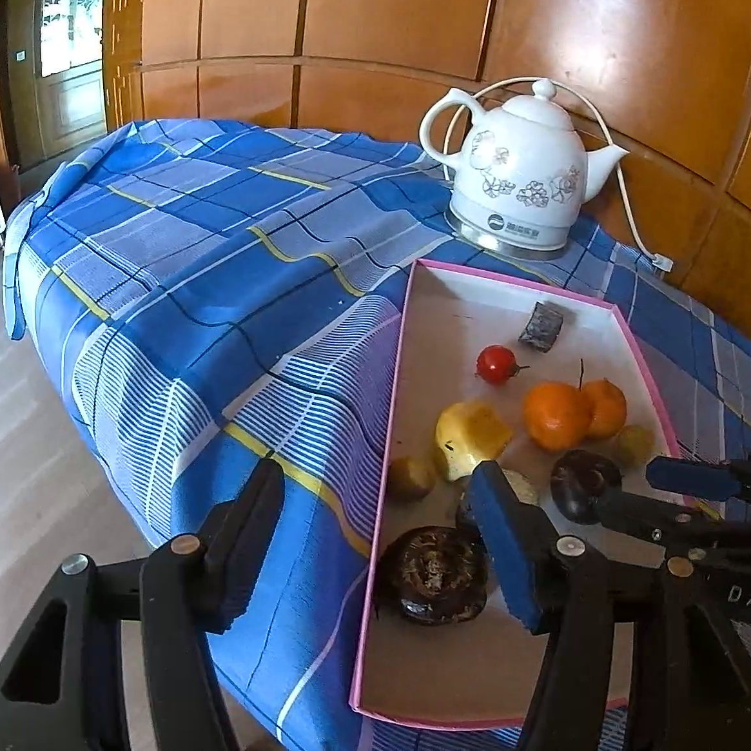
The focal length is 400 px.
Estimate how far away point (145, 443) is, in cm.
20.7
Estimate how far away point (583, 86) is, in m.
0.40
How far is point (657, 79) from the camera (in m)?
0.32
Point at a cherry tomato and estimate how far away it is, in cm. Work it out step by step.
Location: (495, 365)
Endpoints: (483, 348), (507, 380)
Apparent size = √((507 − 483)² + (380 − 348)²) = 40 px
True size ≈ 2.6 cm
Depth = focal length × true size / apparent size = 400 × 2.6 / 40 = 26.0 cm
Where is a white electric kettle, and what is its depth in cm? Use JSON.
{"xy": [524, 170], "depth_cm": 34.3}
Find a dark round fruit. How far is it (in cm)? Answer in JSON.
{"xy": [581, 476], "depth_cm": 18.4}
